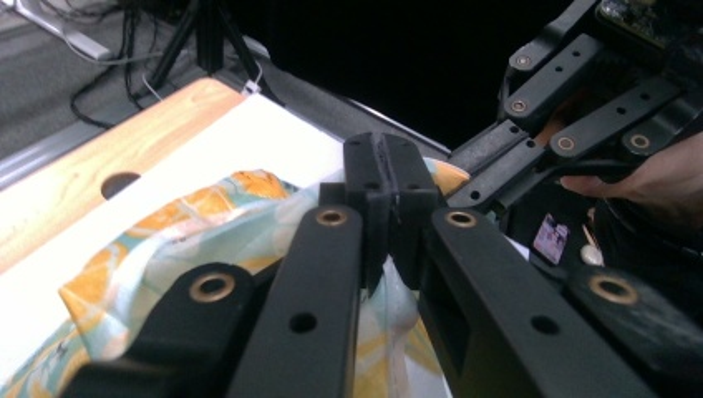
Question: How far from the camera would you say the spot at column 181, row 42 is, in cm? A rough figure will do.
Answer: 134 cm

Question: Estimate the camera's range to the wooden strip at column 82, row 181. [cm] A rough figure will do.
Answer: 43 cm

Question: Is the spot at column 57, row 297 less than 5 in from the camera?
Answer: no

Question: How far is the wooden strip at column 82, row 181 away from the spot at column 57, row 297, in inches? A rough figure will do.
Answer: 6 in

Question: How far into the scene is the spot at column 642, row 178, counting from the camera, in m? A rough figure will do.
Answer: 0.15 m

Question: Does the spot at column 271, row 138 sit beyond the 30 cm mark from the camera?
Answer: yes

